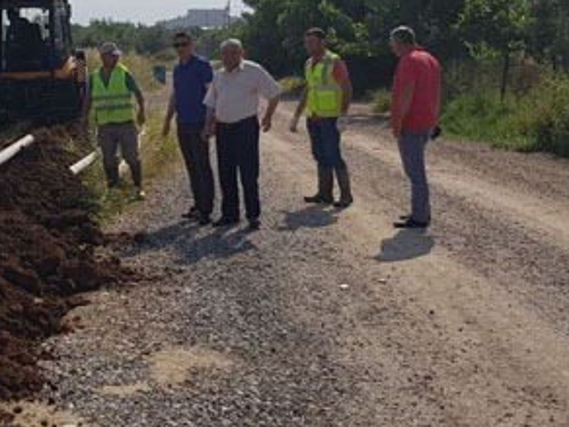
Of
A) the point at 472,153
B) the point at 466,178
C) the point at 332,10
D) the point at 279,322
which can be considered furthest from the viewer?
the point at 332,10

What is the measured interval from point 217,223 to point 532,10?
3152cm

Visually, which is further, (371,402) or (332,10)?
(332,10)

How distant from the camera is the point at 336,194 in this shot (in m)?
16.0

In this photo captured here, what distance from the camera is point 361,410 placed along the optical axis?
6.94m

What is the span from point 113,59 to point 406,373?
8.13m

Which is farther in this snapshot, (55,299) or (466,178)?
(466,178)

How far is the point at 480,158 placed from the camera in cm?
2194

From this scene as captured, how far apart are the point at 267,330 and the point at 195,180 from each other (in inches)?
200

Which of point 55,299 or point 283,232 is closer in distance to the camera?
point 55,299

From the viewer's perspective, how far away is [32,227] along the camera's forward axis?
12.1 metres

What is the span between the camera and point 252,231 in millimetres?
12977

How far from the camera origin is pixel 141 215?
14.4m

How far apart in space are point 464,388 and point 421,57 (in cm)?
622

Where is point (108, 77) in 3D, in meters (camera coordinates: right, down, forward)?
(-1.97, -1.53, 14.78)

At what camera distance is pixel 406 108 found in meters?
12.9

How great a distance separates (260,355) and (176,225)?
5553 millimetres

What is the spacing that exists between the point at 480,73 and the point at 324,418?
30933mm

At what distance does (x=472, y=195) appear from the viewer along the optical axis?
16098mm

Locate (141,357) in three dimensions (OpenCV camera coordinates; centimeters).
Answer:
(-88, 88, 811)

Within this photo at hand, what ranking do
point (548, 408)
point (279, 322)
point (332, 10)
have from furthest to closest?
1. point (332, 10)
2. point (279, 322)
3. point (548, 408)

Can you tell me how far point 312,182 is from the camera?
57.0 feet

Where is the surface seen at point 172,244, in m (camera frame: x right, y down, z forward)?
(-1.04, 0.29, 12.34)
